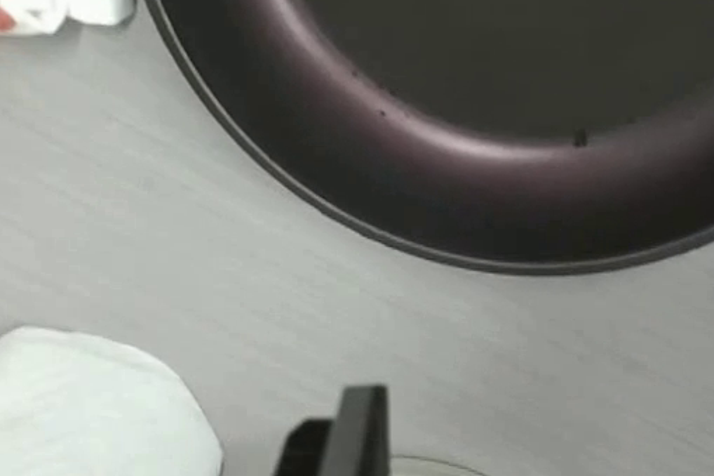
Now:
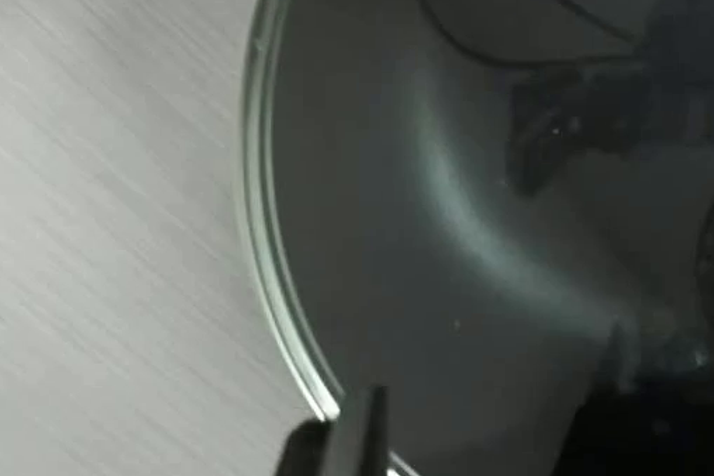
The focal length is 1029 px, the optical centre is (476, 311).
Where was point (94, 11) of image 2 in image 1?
out of view
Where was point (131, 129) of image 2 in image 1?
out of view
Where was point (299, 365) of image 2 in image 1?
out of view
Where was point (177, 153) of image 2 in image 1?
out of view
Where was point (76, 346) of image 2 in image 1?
out of view
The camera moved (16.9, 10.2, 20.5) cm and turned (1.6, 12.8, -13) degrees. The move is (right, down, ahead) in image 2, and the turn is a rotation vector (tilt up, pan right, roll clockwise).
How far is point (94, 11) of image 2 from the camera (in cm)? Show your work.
Match in image 1: out of view, so can't triangulate
Depth: about 32.8 cm
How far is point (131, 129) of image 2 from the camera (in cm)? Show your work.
Match in image 1: out of view, so can't triangulate
Depth: about 34.7 cm
